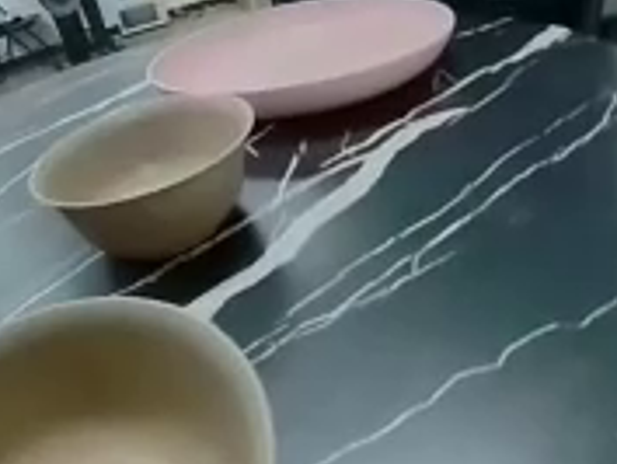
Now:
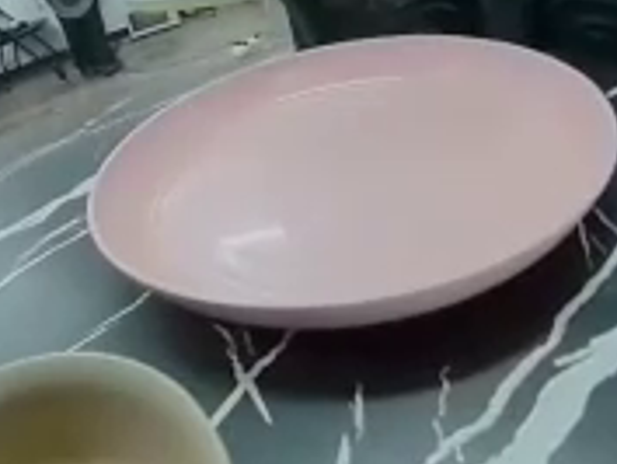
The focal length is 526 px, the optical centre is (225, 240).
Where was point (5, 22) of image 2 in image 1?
[0, 16]
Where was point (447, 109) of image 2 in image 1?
[369, 33]
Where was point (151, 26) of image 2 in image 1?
[142, 23]
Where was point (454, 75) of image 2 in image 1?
[376, 15]
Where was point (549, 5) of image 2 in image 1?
out of view
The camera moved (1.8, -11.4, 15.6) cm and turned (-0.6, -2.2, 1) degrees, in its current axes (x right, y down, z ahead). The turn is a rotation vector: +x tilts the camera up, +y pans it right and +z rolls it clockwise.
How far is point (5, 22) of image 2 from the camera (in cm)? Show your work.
Match in image 1: (0, 16)
Lens distortion: too large to triangulate
Estimated depth: about 405.2 cm
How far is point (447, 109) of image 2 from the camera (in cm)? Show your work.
Match in image 1: (369, 33)
Lens distortion: too large to triangulate
Estimated depth: about 26.5 cm
